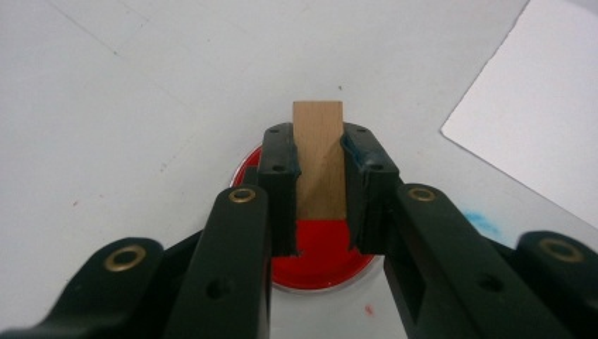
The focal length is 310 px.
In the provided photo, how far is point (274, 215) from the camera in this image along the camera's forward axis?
84mm

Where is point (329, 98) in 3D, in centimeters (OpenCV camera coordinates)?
(1.7, -4.0, 17.2)

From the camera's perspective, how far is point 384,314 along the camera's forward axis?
14.2 centimetres

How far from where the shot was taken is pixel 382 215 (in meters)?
0.09

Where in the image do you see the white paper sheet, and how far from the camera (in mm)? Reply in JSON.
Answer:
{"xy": [543, 120], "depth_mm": 157}

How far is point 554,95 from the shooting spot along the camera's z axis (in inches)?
6.28

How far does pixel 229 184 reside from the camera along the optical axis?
16.6 cm

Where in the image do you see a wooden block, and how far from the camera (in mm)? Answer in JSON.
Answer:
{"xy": [319, 158], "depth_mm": 102}

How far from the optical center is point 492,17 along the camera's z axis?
0.17 meters

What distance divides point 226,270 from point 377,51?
160 millimetres

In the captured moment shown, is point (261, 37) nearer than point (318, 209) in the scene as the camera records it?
No

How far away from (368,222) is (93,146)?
0.566 ft

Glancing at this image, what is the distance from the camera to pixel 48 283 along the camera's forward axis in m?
0.16

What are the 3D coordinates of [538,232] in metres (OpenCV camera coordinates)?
(0.053, 0.014, 0.067)

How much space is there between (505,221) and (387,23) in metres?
0.13

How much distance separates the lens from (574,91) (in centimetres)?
15.9

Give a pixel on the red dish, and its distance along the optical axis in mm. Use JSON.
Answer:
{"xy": [320, 257], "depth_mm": 138}

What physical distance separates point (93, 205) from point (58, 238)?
25 mm

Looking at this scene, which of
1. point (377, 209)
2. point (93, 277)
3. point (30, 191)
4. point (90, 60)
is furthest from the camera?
point (90, 60)

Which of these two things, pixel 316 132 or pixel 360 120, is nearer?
pixel 316 132
